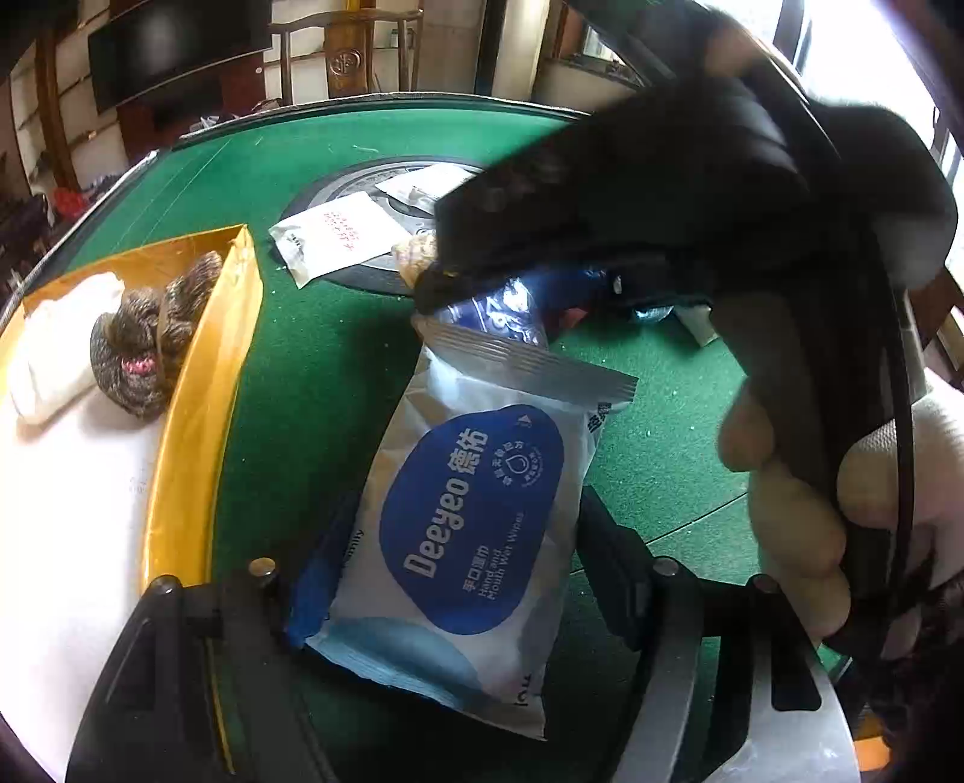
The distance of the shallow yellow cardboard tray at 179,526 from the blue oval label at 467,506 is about 0.09 m.
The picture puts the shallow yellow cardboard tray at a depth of 0.09 m.
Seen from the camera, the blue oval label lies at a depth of 0.10 m.
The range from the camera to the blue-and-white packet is 0.09 m.
